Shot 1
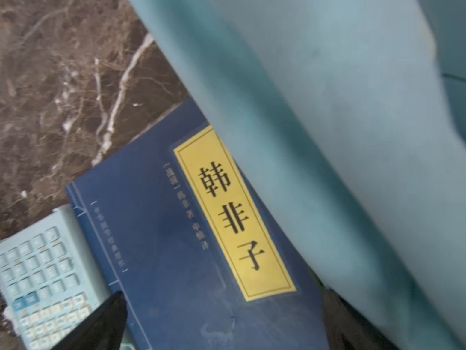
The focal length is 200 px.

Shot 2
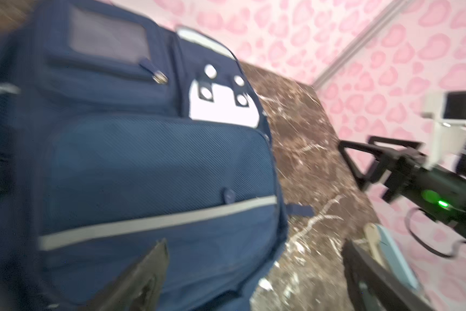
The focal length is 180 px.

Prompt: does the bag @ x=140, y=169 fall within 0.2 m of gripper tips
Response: yes

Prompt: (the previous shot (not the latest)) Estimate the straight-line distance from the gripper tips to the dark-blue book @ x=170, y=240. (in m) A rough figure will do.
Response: ~0.04 m

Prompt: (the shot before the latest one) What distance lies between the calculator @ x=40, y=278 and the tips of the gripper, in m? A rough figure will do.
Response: ~0.14 m

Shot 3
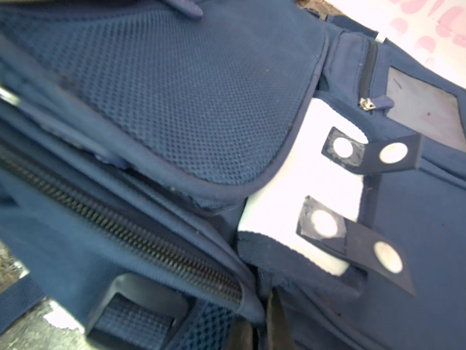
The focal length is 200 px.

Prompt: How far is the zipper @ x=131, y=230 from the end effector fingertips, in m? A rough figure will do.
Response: ~0.06 m

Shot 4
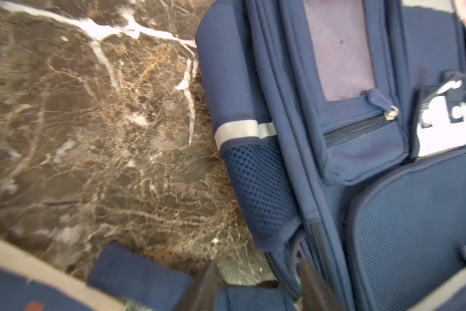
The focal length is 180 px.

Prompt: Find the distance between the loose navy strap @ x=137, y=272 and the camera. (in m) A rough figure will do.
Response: ~0.12 m

